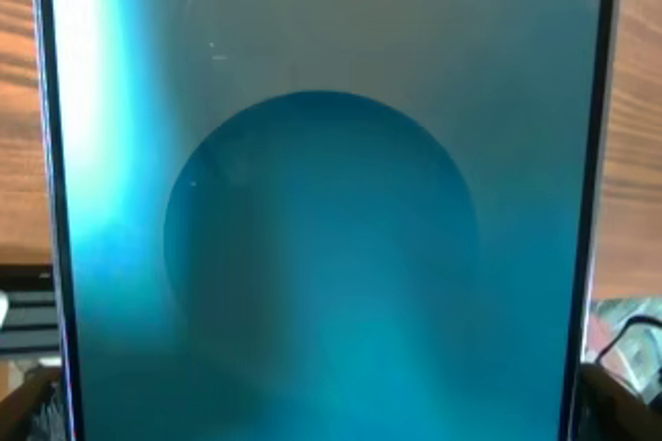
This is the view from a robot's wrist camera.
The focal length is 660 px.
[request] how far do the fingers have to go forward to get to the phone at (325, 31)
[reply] 0.010 m
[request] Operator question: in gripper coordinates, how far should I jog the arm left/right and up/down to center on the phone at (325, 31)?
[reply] right by 0.002 m, up by 0.051 m
